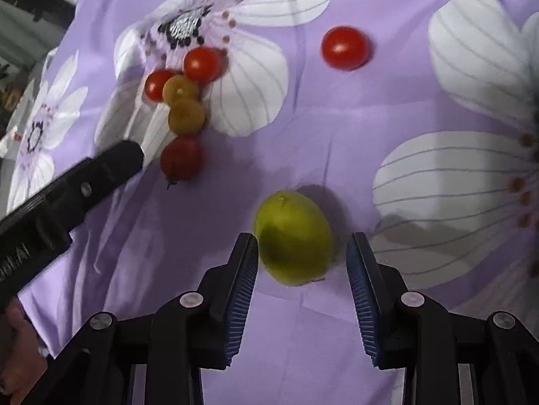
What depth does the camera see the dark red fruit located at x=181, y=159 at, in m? 0.179 meters.
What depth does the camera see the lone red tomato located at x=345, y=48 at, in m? 0.169 meters.
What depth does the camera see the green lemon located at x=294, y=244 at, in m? 0.123 meters.
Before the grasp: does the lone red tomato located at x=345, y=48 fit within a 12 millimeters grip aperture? No.
